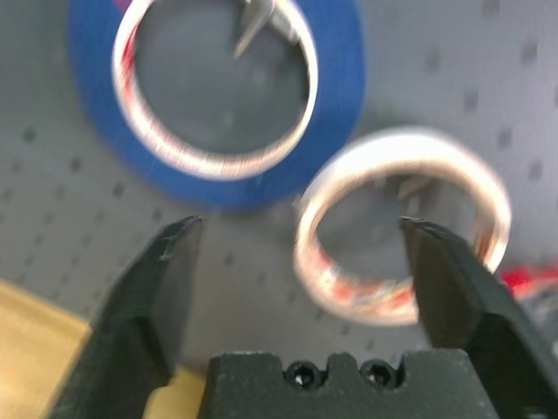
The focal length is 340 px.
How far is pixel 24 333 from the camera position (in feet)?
0.756

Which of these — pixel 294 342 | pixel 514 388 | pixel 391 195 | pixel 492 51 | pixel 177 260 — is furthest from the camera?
pixel 294 342

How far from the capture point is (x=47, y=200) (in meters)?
0.184

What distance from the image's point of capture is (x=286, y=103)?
0.138m

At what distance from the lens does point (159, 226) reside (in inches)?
7.30

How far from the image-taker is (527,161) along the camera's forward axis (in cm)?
14.5

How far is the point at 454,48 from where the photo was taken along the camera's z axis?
12.6cm

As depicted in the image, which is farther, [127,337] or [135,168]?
[135,168]

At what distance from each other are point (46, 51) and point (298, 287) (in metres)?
0.165

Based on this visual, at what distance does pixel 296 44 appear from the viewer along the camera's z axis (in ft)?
0.409

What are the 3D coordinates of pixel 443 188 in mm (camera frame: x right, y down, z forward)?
(75, -9, 155)

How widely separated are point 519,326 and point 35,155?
0.661 ft

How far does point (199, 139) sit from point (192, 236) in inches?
2.10

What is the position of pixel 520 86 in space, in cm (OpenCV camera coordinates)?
(9.2, -4.6, 13.0)

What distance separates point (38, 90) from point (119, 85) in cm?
4.7

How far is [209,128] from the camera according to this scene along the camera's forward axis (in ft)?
0.490

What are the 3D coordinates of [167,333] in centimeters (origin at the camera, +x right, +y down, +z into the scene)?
(-2.8, 3.2, 8.8)

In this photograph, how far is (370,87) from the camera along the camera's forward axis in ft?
0.443

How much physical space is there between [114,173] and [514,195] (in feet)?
0.615

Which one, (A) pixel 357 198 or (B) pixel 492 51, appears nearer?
(B) pixel 492 51

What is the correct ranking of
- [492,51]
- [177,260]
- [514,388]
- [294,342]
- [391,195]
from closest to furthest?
1. [514,388]
2. [177,260]
3. [492,51]
4. [391,195]
5. [294,342]

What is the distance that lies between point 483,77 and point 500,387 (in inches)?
4.26
